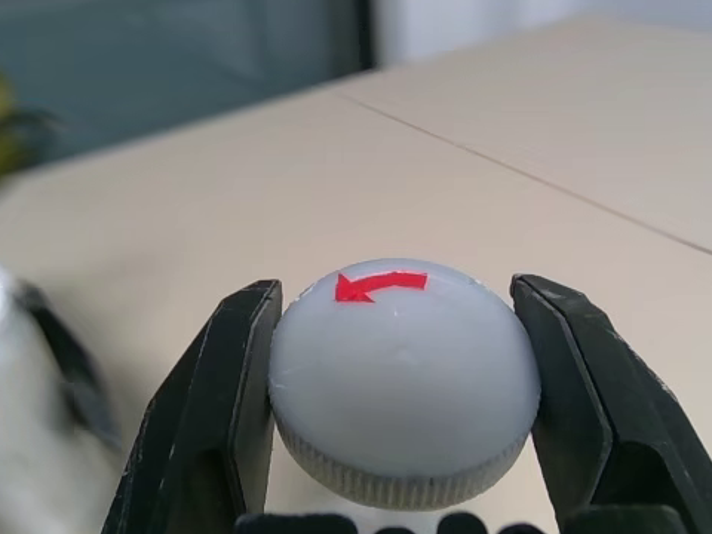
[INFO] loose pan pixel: Loose pan not visible.
[INFO] depth reading for the spot at pixel x=539, y=383: 11 centimeters.
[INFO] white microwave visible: N.
[INFO] distance between the spot at pixel x=215, y=368 and the spot at pixel x=674, y=312: 38 centimeters.
[INFO] range to the cap near x=404, y=374: 10 centimeters.
